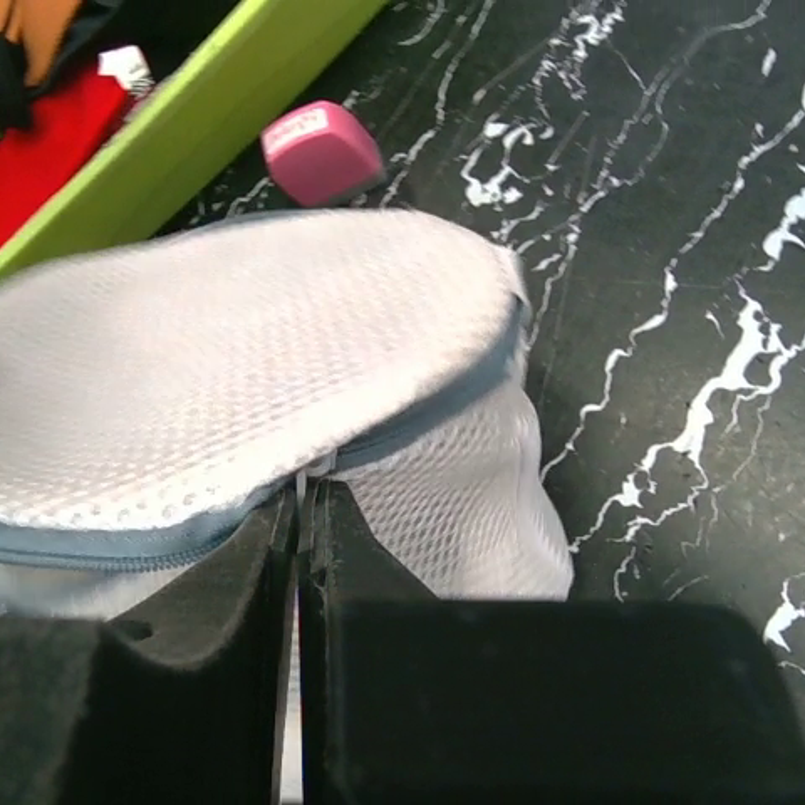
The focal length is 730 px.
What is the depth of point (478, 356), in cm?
15.0
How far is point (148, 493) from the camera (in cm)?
13.4
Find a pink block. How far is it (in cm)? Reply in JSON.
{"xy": [319, 146], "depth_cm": 31.0}
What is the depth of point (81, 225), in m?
0.342
